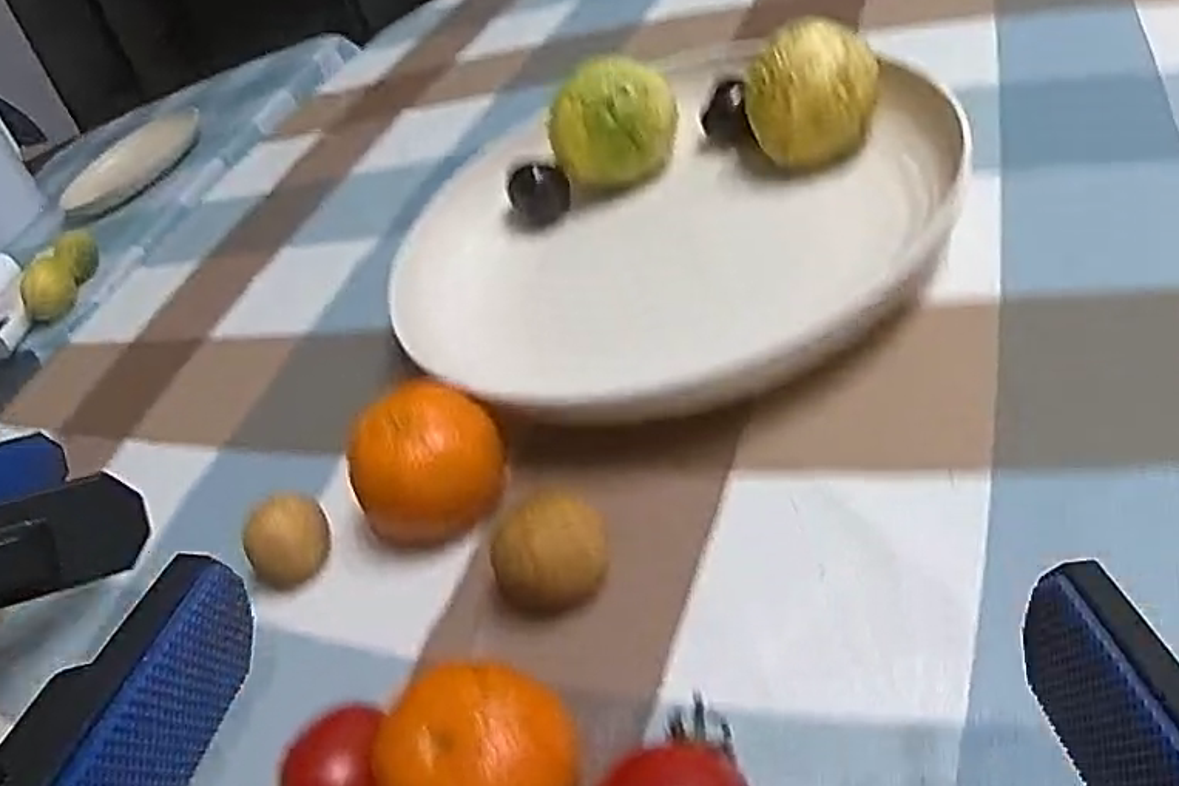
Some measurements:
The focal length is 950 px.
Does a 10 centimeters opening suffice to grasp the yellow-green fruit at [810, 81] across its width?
yep
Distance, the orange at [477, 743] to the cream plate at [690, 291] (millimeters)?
approximately 172 millimeters
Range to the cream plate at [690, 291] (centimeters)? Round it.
approximately 30 centimeters
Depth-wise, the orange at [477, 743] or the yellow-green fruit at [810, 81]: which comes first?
the orange
